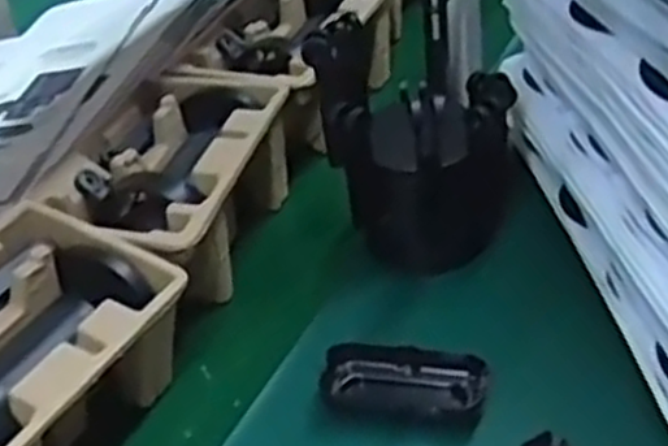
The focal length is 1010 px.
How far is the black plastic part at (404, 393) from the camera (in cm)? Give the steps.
Edge pixels: (322, 373), (486, 396)
Real span ≈ 11.3 cm
Span in pixels = √((486 − 322)² + (396 − 373)²) = 166 px
Depth = focal length × real span / span in pixels = 1010 × 11.3 / 166 = 68.8 cm
